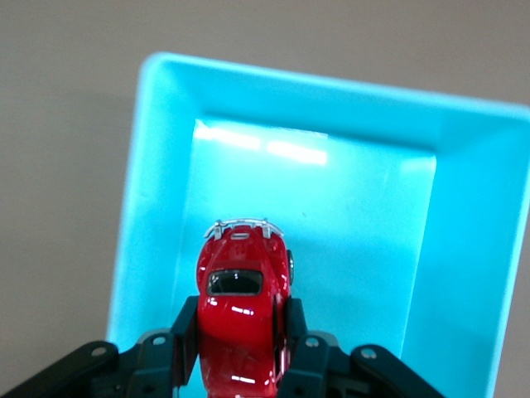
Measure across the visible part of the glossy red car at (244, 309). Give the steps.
Physical size ≈ 3.9 cm
Opposite edges: (197, 309), (286, 309)
Size in pixels = 286 − 197 = 89 px
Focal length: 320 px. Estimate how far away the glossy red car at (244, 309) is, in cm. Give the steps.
Distance from the camera = focal length × physical size ÷ size in pixels = 320 × 3.9 ÷ 89 = 14.0 cm
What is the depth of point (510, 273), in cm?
19.4
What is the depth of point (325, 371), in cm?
10.1
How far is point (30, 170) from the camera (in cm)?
29.3
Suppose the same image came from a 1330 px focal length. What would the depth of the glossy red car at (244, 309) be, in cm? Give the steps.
Distance from the camera = focal length × physical size ÷ size in pixels = 1330 × 3.9 ÷ 89 = 58.3 cm
